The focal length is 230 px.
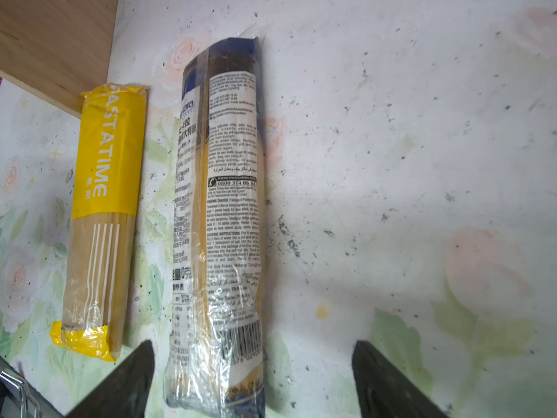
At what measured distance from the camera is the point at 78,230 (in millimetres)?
214

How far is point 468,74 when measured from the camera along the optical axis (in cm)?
15.8

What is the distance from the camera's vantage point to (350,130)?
0.573ft

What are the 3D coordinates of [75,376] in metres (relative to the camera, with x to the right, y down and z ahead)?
(-0.218, 0.167, 0.220)

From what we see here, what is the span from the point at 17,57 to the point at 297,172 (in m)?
0.30

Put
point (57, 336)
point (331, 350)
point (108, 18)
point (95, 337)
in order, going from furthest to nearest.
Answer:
point (108, 18) > point (57, 336) > point (95, 337) > point (331, 350)

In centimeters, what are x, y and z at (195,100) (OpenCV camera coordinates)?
(-7.1, -8.4, 19.3)

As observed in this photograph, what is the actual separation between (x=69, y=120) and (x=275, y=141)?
0.34 meters

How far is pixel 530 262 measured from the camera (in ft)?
0.43

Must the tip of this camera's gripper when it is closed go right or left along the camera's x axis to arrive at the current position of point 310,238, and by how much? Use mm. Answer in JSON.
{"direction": "right", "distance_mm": 32}

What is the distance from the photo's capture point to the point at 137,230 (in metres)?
0.23

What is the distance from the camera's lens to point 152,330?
0.20 meters

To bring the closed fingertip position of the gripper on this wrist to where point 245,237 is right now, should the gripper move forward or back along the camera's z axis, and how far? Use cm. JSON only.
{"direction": "forward", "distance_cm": 6.3}

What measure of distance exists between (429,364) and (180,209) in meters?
0.18

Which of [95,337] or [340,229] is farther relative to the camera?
[95,337]

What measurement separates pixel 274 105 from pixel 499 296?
0.601ft

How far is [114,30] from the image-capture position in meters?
0.32

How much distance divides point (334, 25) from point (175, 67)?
0.17 metres

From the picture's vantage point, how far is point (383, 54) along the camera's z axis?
17.8cm

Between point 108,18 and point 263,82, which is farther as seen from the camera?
point 108,18

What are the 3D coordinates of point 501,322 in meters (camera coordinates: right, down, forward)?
(0.112, 0.054, 0.128)

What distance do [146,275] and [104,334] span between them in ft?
0.18

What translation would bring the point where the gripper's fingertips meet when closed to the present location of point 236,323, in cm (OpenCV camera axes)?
(-1.6, 1.3, 5.1)

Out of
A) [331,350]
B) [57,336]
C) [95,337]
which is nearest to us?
[331,350]

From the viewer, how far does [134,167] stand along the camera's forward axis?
23.4 centimetres

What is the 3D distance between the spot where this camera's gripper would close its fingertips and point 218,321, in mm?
59

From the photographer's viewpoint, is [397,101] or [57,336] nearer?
[397,101]
